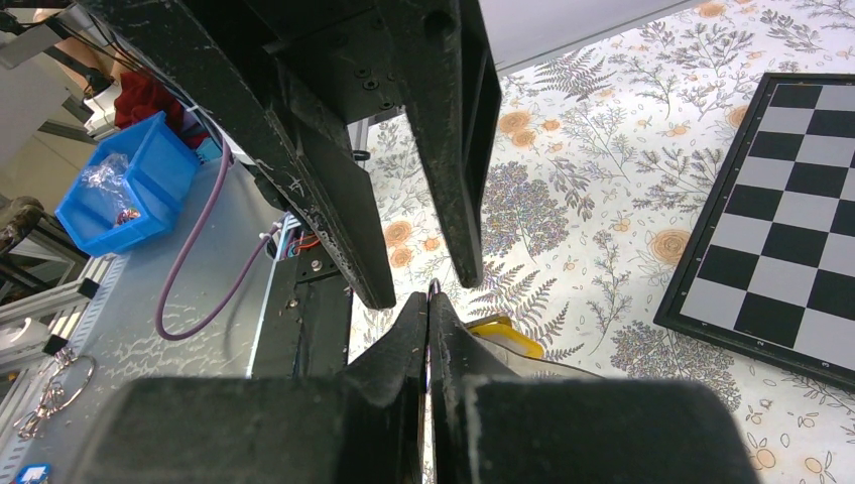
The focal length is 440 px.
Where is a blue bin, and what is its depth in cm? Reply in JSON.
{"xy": [161, 160], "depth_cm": 78.0}
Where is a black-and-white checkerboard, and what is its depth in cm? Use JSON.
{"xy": [761, 291], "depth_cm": 32.5}
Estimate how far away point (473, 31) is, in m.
0.14
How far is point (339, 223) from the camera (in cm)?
13.8
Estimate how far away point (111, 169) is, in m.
0.73
